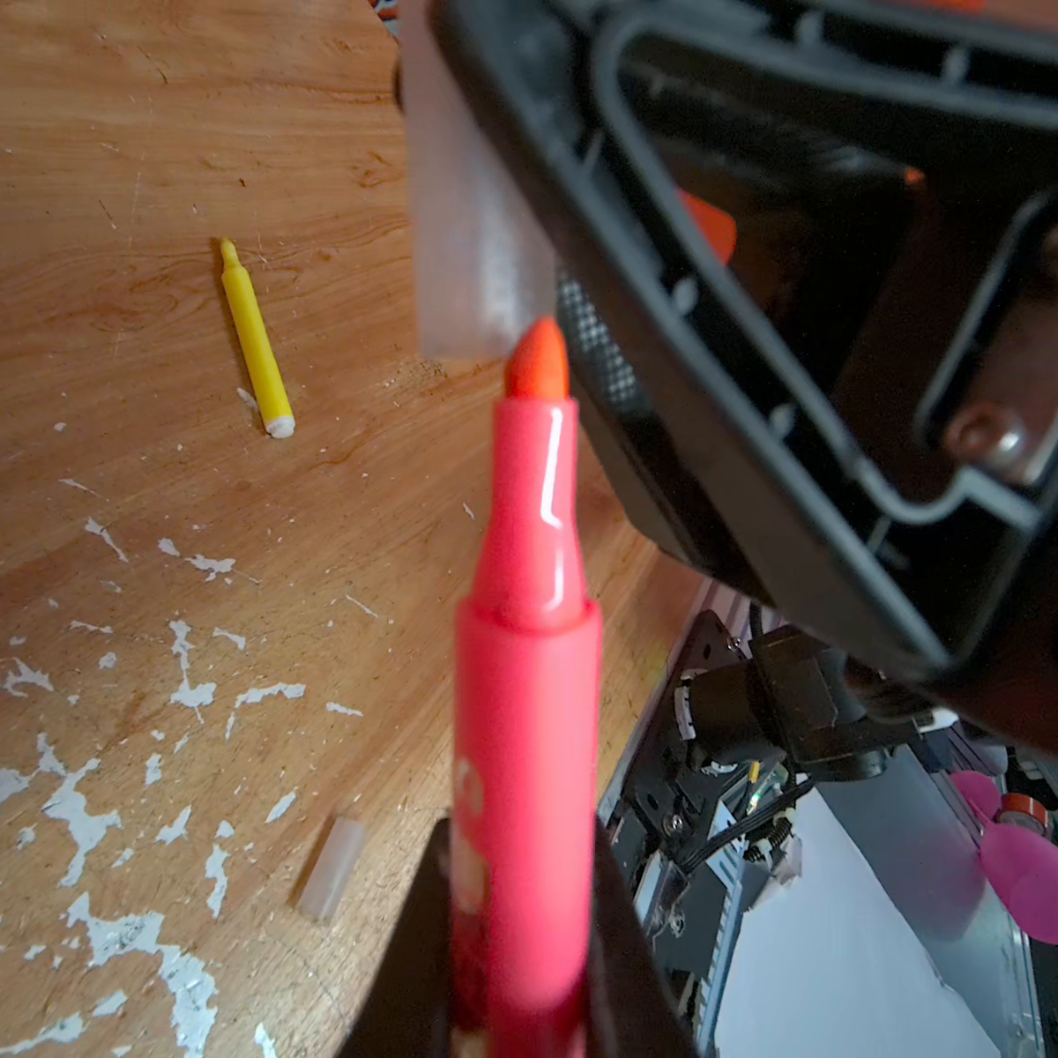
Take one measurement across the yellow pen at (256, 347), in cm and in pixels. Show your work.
Actual size ≈ 12.3 cm
Endpoints: (223, 238), (283, 437)
Apparent size = sqrt((283 - 223)^2 + (437 - 238)^2) = 208 px
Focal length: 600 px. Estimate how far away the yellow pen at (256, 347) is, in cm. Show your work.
Depth = focal length * actual size / apparent size = 600 * 12.3 / 208 = 35.5 cm
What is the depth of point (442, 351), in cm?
6.3
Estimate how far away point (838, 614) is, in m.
0.068
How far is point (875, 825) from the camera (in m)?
0.557
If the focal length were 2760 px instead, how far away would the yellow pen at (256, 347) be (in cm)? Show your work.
Depth = focal length * actual size / apparent size = 2760 * 12.3 / 208 = 163.2 cm
